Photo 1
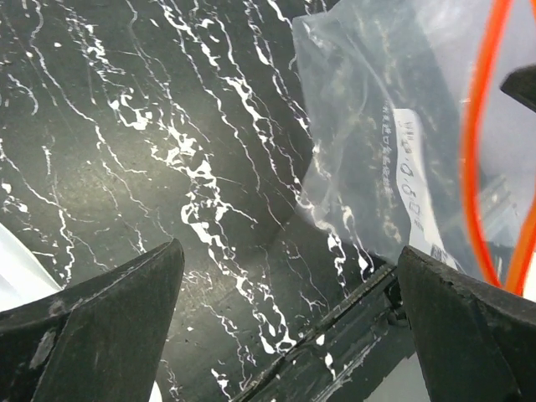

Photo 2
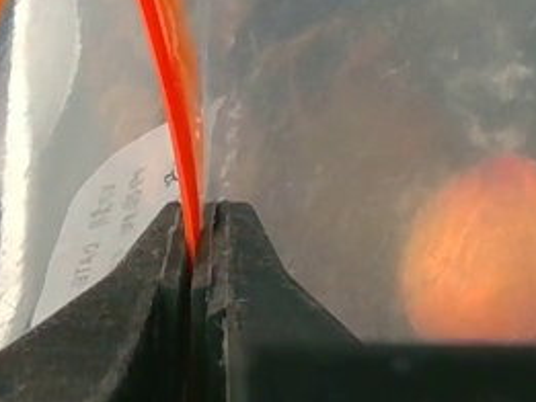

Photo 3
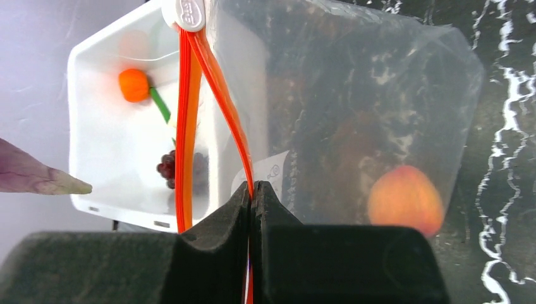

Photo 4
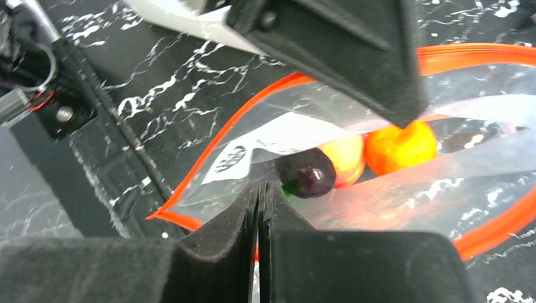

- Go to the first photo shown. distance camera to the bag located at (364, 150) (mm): 530
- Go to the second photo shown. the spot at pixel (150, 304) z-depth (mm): 99
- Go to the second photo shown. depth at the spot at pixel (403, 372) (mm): 36
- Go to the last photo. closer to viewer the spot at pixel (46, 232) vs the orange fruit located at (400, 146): orange fruit located at (400, 146)
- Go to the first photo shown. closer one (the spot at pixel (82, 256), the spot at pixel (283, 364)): spot at pixel (82, 256)
